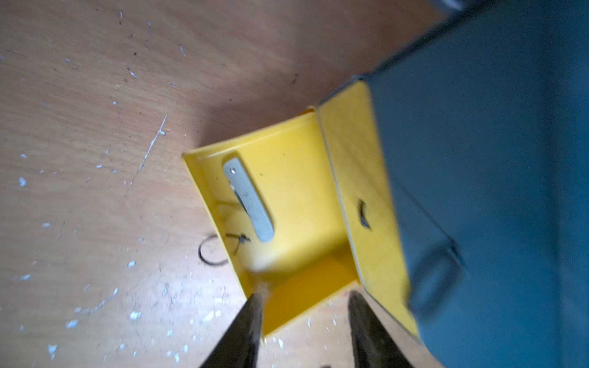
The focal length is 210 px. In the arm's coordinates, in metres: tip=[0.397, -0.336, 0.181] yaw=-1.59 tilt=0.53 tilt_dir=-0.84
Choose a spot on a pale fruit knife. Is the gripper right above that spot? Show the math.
Pale fruit knife: at (248, 199)
Going straight down, the gripper lands at: (244, 214)
Offset right in the image ≈ 0.006 m
Offset up in the image ≈ 0.017 m
Image right, in the arm's axes = (cos(yaw), sin(yaw)) = (cos(-1.59), sin(-1.59)) = (-0.019, -1.000)
Image up, in the arm's axes = (-sin(yaw), cos(yaw)) = (1.000, -0.019)
Move = offset right · image right + offset up · image up = 0.006 · (-0.019, -1.000) + 0.017 · (1.000, -0.019) = (0.017, -0.006) m
New position = tip + move = (0.397, -0.336) + (0.017, -0.006) = (0.414, -0.342) m
Length of the move = √(0.017² + (-0.006)²) = 0.018 m
Lined up (within 0.02 m)? 0.018 < 0.02, so yes
